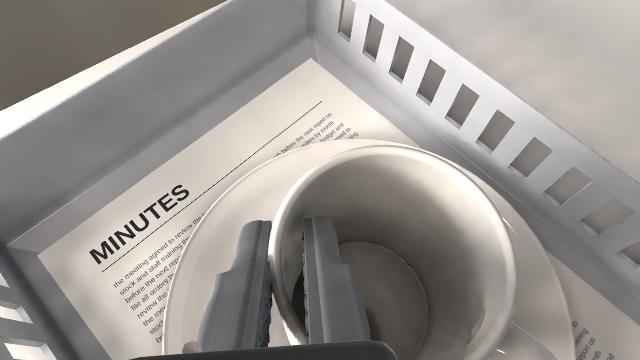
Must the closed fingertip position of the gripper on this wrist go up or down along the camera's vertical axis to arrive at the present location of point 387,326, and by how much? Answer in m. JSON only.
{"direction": "down", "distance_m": 0.049}

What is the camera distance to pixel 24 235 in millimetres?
249

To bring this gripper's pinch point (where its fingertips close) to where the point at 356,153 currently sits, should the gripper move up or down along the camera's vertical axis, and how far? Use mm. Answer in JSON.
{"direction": "up", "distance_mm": 32}

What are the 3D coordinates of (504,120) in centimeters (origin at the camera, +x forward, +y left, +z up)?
(29.9, -12.6, 4.0)

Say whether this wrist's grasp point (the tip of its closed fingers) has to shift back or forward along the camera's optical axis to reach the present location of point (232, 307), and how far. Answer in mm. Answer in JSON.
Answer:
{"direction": "back", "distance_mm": 57}

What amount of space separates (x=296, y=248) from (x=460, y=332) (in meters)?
0.071

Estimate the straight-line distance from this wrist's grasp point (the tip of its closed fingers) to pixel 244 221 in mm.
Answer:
82

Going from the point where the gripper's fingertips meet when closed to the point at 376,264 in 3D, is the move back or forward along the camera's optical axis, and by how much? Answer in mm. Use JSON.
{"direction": "forward", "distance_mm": 61}

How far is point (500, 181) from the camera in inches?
10.71

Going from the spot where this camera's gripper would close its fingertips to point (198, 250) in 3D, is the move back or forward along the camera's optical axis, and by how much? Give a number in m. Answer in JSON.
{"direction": "forward", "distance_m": 0.063}

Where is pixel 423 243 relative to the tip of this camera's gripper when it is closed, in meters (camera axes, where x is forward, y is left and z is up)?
(0.035, -0.059, -0.007)

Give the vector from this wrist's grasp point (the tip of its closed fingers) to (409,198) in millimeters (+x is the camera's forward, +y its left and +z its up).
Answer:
(14, -49, 15)

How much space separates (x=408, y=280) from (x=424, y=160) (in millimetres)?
91

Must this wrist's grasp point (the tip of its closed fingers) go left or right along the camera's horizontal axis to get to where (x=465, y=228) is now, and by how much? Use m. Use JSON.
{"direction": "right", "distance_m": 0.066}

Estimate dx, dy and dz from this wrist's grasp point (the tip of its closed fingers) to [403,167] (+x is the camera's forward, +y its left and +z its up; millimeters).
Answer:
(-4, -43, 27)

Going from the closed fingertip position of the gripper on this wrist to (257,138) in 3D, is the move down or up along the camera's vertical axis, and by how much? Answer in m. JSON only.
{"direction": "up", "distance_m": 0.049}

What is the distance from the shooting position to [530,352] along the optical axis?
0.136 meters

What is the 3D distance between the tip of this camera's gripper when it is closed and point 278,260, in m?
0.030

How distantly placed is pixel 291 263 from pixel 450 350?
0.070 m

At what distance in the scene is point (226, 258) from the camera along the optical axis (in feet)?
0.771
